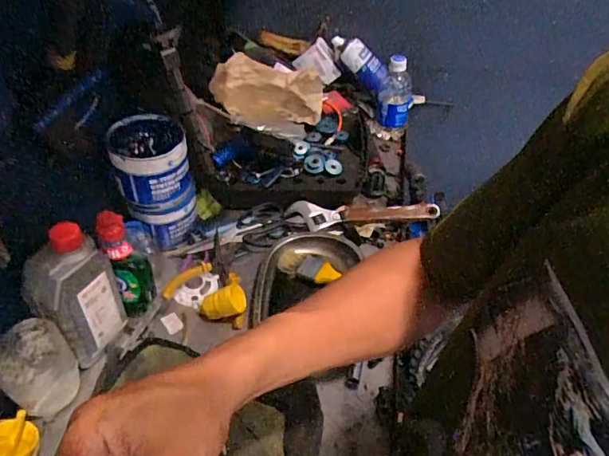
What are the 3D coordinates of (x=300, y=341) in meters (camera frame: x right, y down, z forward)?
(-0.003, 0.083, 0.329)

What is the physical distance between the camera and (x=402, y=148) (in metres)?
0.906

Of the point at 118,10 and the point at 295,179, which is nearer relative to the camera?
the point at 118,10

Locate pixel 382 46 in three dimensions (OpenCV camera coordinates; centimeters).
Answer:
(16.5, -38.6, 95.6)

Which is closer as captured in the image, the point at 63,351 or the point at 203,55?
the point at 63,351

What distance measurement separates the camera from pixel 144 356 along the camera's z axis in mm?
553

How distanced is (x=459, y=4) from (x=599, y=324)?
2.645 feet

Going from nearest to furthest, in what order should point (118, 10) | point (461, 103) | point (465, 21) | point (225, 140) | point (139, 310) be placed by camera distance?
point (118, 10)
point (139, 310)
point (225, 140)
point (465, 21)
point (461, 103)

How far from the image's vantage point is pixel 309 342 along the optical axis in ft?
1.102

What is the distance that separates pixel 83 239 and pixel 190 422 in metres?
0.299

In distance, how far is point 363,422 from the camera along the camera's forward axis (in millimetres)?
514

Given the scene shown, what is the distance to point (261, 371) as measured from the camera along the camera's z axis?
298mm

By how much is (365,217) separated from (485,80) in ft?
1.794

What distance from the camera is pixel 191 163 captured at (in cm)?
71.0

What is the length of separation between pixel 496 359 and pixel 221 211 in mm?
543

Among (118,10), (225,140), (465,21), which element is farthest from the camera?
(465,21)

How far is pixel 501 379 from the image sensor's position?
269 mm

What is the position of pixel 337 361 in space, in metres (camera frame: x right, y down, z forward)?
(0.027, 0.107, 0.361)

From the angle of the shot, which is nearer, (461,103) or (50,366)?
(50,366)

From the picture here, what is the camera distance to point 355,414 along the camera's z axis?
521mm

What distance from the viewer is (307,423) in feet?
1.670

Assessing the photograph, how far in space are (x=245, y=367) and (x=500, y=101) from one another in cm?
103.4

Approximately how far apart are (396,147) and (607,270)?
2.509 feet
